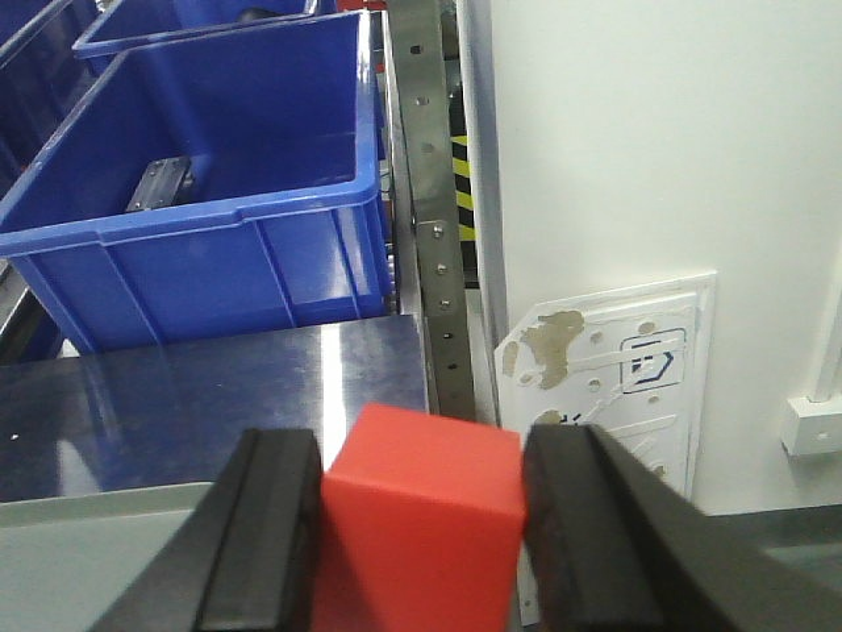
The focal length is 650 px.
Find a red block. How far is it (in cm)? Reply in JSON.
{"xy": [425, 507], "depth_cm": 9.3}
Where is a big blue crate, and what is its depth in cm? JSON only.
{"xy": [276, 246], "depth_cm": 60.7}
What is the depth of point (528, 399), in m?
0.97
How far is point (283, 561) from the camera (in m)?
0.08
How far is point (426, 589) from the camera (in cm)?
9.8
